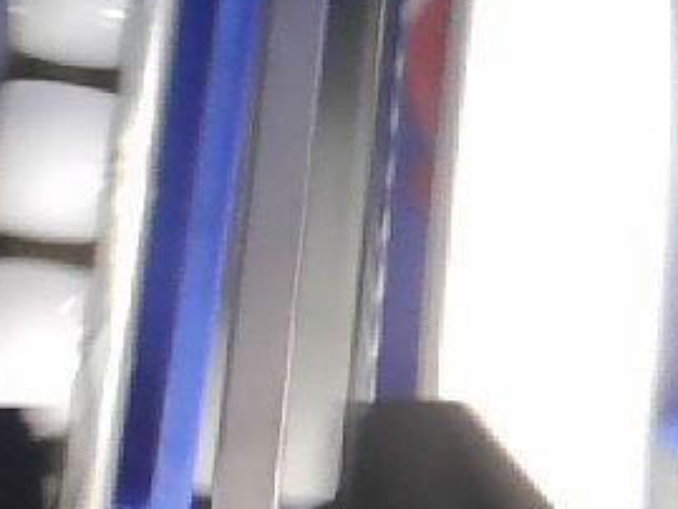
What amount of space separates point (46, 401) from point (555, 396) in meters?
0.097

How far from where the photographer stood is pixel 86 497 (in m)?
0.222

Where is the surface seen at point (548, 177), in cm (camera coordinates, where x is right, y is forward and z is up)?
(3.8, 23.5, 1.4)

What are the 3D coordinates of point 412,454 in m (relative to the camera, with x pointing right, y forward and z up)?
(0.006, 0.110, -0.017)

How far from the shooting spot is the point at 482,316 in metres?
0.233

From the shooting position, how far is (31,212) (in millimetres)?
247

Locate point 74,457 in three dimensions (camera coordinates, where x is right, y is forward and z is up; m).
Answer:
(-0.046, 0.217, -0.035)

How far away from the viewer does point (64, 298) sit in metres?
0.249

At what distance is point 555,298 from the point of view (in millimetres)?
236

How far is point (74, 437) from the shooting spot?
0.723ft

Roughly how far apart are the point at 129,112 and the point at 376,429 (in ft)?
0.427

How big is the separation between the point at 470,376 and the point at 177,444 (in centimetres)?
9.1

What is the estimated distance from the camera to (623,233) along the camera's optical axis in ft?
0.786

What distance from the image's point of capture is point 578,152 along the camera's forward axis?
237mm

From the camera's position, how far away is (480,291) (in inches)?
9.17
